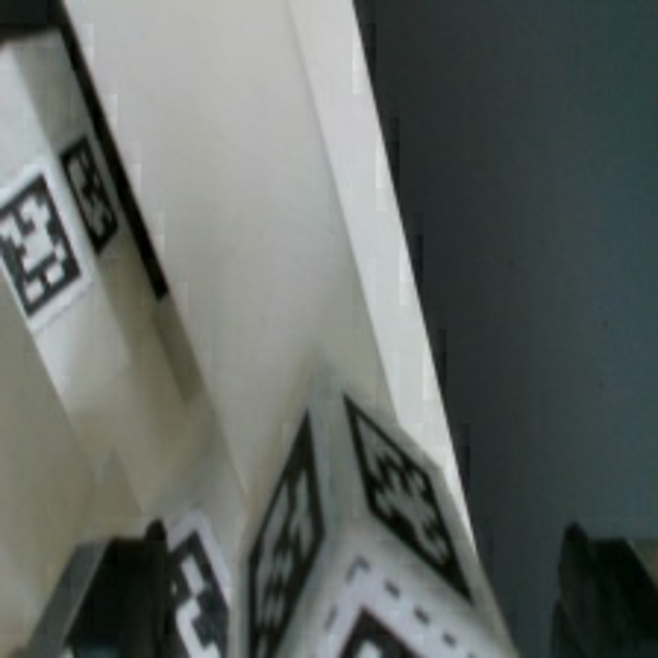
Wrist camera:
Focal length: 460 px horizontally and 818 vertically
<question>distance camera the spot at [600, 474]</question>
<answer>~22.7 centimeters</answer>
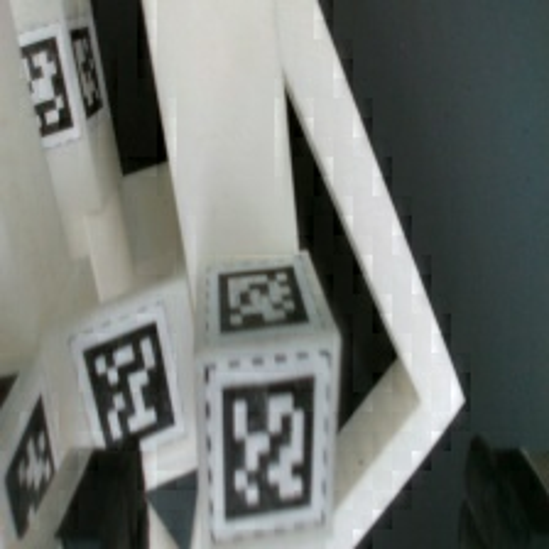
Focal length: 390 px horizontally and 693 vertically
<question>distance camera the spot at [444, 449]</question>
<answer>~25.4 centimeters</answer>
